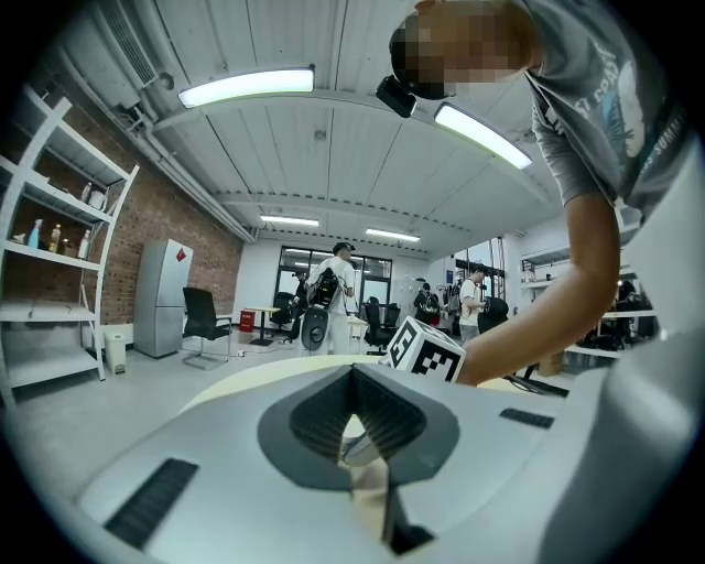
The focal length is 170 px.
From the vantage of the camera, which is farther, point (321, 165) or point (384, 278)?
point (384, 278)

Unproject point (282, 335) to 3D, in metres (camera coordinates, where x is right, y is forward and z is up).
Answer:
(-1.810, 4.033, -1.443)

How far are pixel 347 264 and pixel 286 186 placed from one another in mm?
2055

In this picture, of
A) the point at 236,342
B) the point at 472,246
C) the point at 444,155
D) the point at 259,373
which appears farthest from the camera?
the point at 472,246

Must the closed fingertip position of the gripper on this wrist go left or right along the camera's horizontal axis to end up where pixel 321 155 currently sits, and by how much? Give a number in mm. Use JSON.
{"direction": "left", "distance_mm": 430}

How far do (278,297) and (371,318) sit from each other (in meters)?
2.782

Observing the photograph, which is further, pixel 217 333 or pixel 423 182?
pixel 423 182

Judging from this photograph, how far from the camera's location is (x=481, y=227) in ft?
10.485

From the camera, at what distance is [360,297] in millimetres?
5112

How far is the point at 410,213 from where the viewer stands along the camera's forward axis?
10.598 ft

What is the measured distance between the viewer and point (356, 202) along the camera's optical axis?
305.6cm

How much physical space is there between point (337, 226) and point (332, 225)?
0.150m

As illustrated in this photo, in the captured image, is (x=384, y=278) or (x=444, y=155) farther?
(x=384, y=278)

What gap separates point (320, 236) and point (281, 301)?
2.245 meters

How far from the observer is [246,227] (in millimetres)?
4330

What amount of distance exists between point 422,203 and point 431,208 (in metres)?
0.290

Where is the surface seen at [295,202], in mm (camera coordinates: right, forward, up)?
(-1078, 2929, 1506)

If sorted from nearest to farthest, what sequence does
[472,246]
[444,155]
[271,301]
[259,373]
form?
[259,373]
[444,155]
[472,246]
[271,301]

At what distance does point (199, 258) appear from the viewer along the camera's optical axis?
266.5 centimetres

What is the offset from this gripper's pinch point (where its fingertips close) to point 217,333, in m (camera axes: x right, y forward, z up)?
(-1.764, 1.659, -0.641)

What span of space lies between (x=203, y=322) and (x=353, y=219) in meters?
3.471

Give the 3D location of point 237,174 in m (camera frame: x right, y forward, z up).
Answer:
(-1.950, 2.212, 1.806)

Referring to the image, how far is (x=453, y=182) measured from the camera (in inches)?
83.30

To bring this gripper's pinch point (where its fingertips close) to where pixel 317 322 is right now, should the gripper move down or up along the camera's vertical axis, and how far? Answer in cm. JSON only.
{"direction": "down", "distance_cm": 38.7}

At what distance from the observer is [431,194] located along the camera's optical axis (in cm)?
252.1

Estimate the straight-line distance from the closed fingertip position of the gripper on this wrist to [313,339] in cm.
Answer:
172.4

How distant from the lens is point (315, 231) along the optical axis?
4.663 metres
